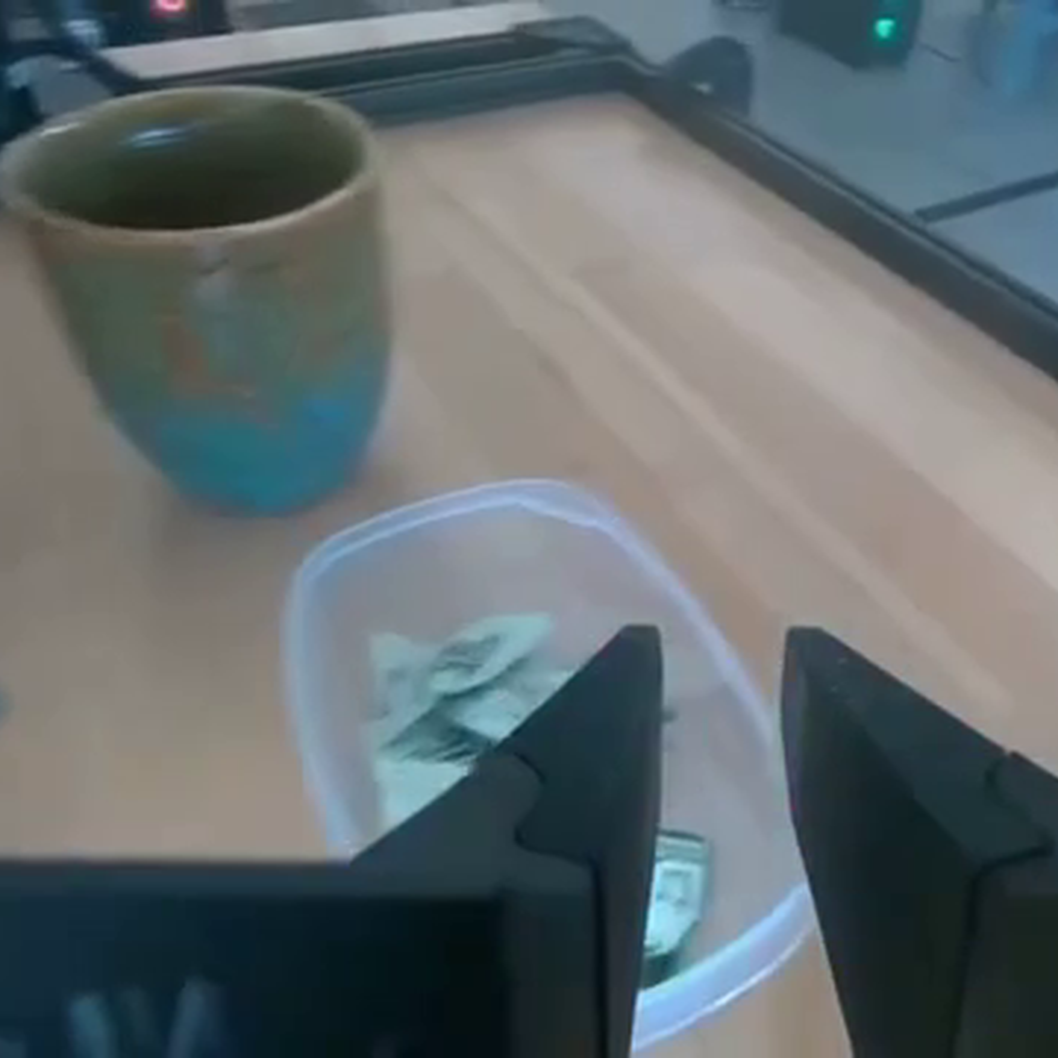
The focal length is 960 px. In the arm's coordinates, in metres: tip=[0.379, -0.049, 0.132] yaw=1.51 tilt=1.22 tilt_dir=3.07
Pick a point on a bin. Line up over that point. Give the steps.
Bin: at (454, 506)
Spot straight below the gripper: below the picture
Gap right in the picture ≈ -0.058 m
Gap up in the picture ≈ 0.138 m
Picture right, in the arm's axes = (cos(yaw), sin(yaw)) = (cos(1.51), sin(1.51)) = (0.061, 0.998)
Picture up, in the arm's axes = (-sin(yaw), cos(yaw)) = (-0.998, 0.061)
Move = gap right * picture right + gap up * picture up = -0.058 * (0.061, 0.998) + 0.138 * (-0.998, 0.061) = (-0.141, -0.049) m
Target = tip + move = (0.379, -0.049) + (-0.141, -0.049) = (0.238, -0.098) m
Length of the move = sqrt((-0.141)^2 + (-0.049)^2) = 0.149 m
Lined up to begin with (within 0.02 m)? 0.149 >= 0.02, so no
